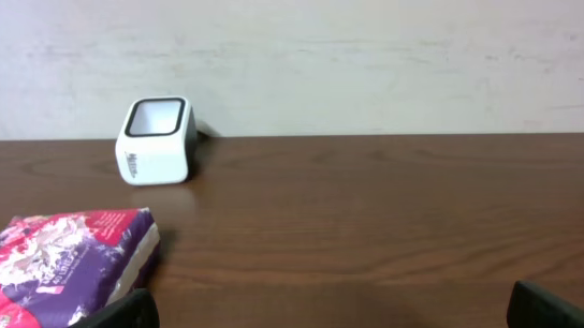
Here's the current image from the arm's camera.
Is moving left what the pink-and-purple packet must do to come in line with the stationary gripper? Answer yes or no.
No.
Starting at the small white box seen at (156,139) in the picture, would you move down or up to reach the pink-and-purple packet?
Down.
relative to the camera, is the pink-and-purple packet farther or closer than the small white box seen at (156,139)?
Closer.
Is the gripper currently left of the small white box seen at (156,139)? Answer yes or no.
No.
